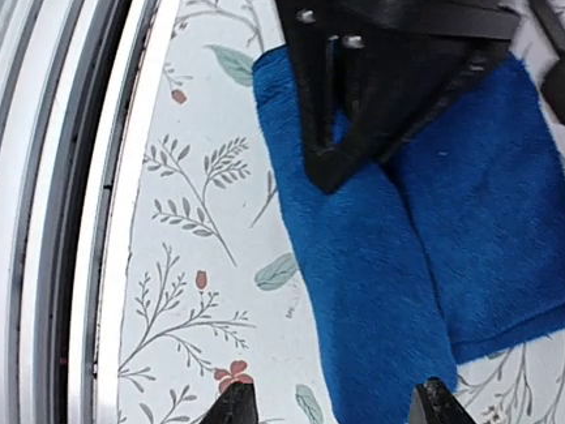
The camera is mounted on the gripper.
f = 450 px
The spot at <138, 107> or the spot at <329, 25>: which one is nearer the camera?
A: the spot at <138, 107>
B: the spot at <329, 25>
B
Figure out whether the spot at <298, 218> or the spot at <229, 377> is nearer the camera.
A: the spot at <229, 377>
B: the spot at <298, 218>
B
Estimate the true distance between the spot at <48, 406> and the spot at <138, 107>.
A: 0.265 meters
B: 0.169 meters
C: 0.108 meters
B
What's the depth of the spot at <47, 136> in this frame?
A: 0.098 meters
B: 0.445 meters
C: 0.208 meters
C
